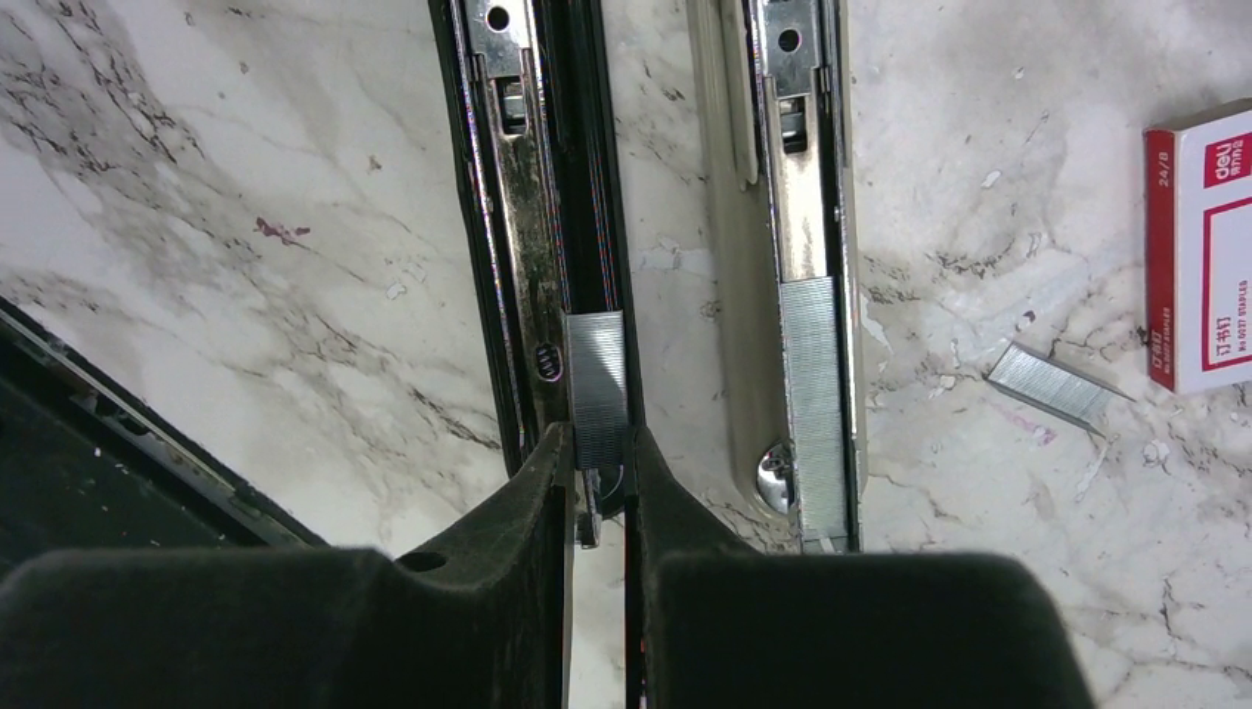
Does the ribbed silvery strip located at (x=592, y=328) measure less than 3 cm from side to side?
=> yes
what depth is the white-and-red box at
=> around 14.0 cm
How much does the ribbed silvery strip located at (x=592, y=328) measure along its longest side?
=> around 3.5 cm
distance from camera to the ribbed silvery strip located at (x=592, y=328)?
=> around 13.9 cm
